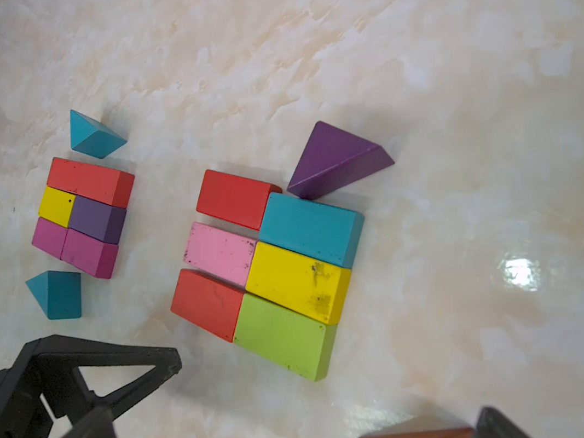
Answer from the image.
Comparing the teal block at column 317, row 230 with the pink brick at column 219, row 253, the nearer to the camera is the teal block.
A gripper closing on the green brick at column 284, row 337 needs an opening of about 30 mm.
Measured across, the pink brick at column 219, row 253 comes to 29 mm.
